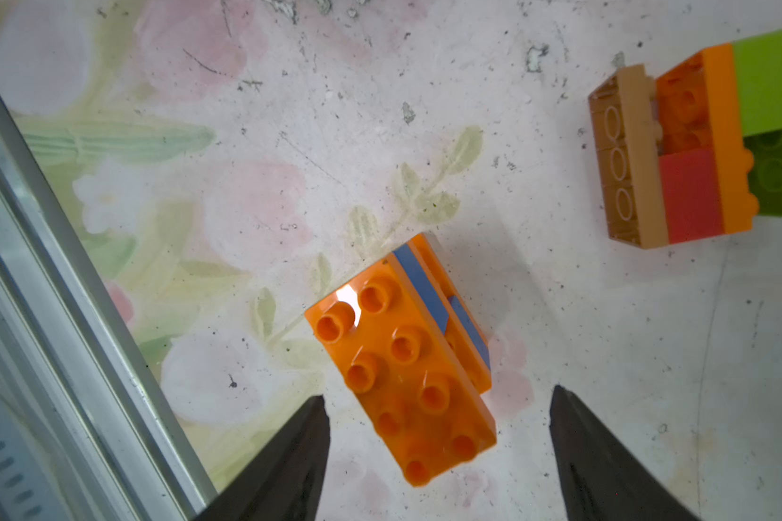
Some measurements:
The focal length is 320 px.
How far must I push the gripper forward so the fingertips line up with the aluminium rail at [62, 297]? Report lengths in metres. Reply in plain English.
Along where the gripper points, the separation between its tips and the aluminium rail at [62, 297] is 0.088 metres.
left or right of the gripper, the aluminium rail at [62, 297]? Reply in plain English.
Compared with the jaws, the aluminium rail at [62, 297] is off to the left.
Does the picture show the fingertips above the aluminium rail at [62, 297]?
No.
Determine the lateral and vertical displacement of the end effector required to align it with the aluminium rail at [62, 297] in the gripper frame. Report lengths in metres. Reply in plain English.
The alignment correction needed for the aluminium rail at [62, 297] in the gripper's frame is 0.225 metres to the left and 0.029 metres down.
